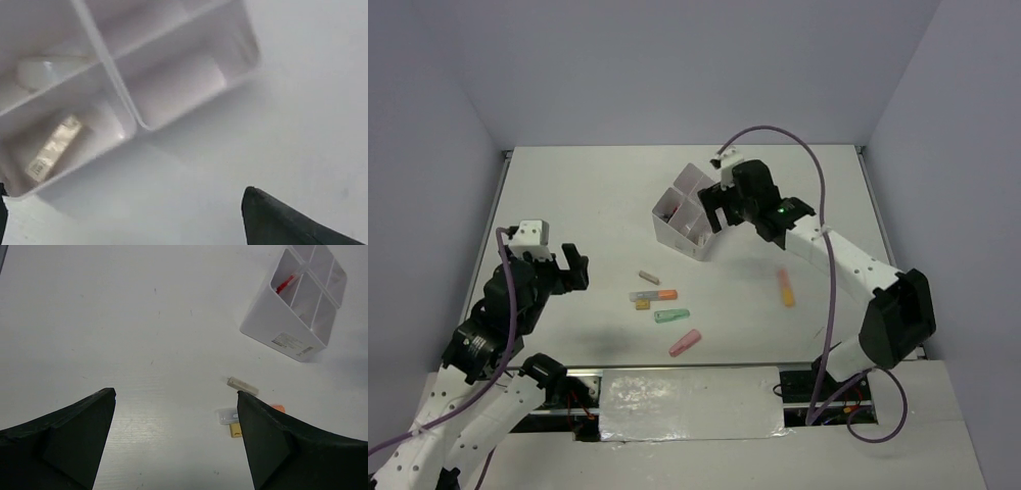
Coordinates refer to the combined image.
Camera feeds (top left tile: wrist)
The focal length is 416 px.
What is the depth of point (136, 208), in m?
0.331
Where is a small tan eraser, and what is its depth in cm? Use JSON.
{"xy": [54, 148], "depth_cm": 29.7}
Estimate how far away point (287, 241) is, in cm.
10.5
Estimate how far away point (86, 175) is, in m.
0.329
